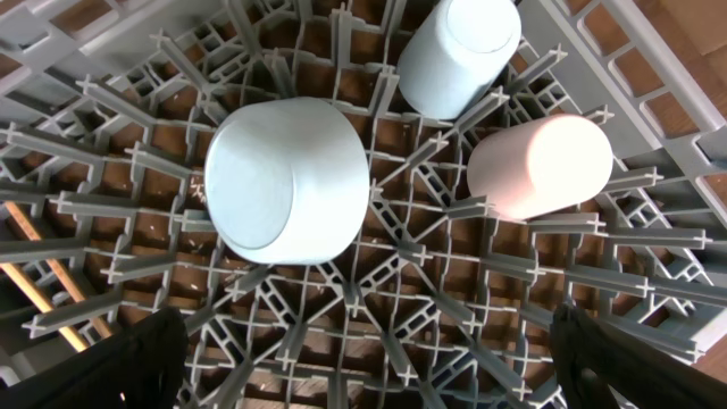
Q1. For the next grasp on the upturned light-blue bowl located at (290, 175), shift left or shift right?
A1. I'd say left.

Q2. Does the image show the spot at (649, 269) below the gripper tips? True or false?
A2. False.

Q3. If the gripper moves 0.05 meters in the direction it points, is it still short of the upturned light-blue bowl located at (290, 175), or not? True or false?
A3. True.

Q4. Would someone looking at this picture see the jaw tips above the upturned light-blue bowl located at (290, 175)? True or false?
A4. False.

